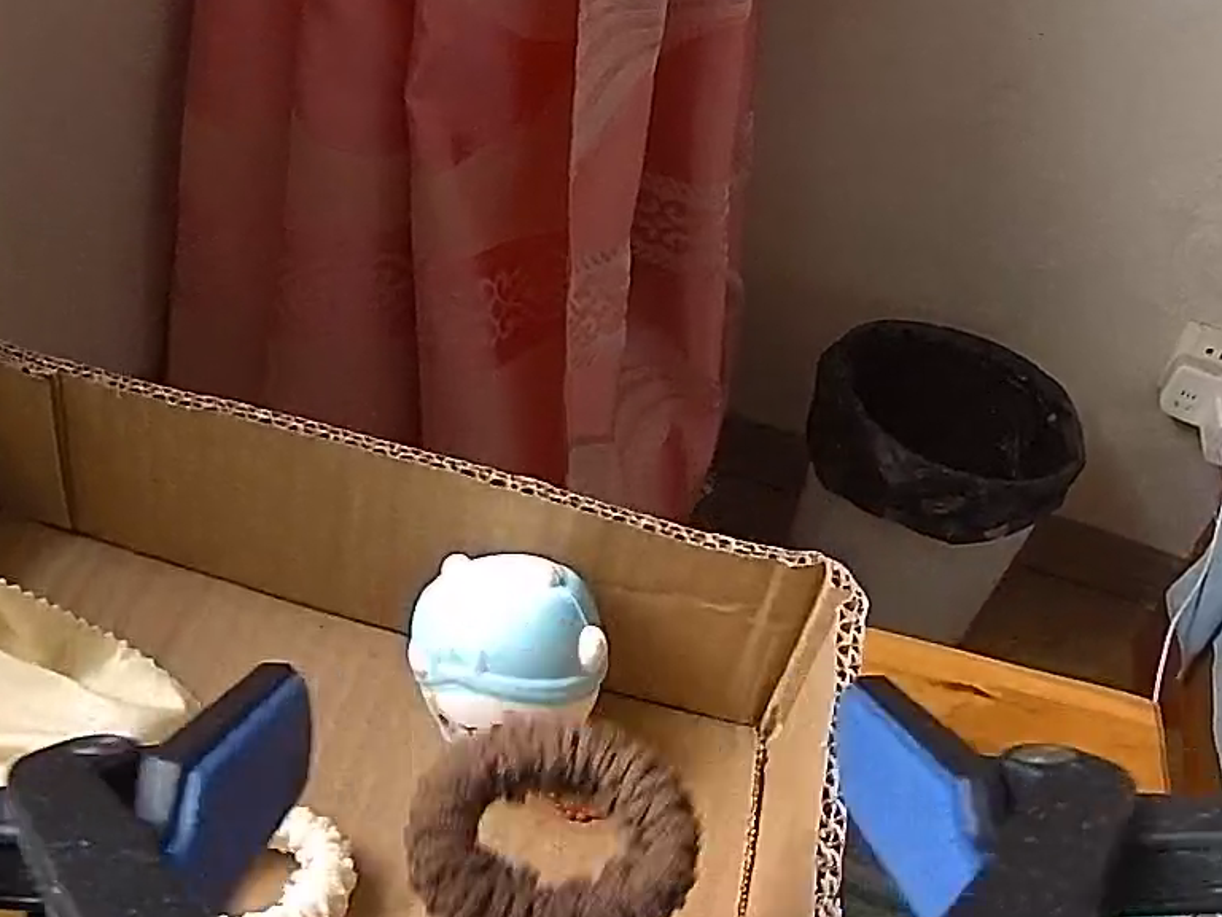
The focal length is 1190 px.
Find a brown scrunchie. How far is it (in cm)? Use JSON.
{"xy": [630, 796], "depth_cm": 27.5}
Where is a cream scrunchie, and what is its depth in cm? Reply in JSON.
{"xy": [312, 903], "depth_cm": 23.6}
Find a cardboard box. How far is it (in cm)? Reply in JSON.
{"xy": [233, 537], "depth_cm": 31.2}
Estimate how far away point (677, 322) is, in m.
0.923
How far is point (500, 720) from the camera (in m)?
0.263
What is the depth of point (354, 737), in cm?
29.1
